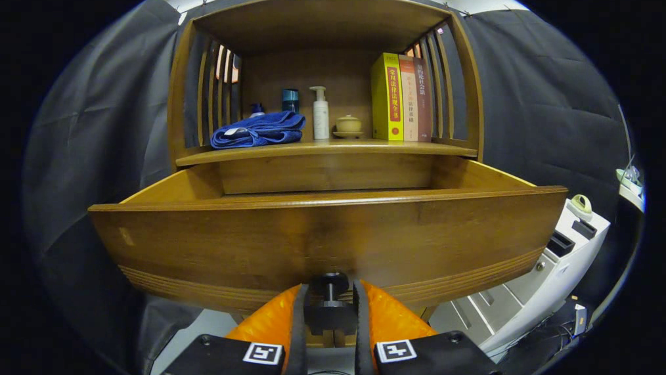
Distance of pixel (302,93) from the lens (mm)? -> Approx. 655 mm
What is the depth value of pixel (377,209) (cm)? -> Approx. 13.3 cm
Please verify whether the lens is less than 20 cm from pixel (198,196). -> Nope
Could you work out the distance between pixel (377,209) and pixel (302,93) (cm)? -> Approx. 65.8 cm
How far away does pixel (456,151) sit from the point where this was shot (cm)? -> Approx. 32.8 cm
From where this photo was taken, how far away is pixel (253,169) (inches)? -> Approx. 18.7 in
